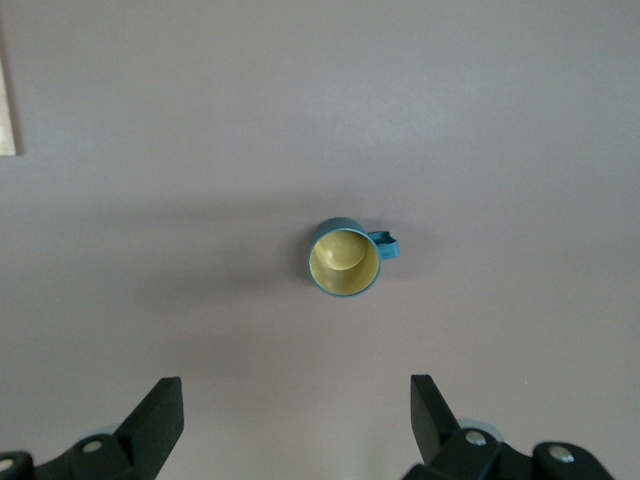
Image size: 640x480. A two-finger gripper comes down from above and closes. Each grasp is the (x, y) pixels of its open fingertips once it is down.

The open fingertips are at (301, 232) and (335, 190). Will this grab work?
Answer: No

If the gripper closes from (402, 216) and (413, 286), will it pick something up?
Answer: No

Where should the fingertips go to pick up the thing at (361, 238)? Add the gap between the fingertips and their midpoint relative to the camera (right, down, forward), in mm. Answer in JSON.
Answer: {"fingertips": [[358, 217], [373, 288]], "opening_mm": 89, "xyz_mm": [52, 15, 464]}

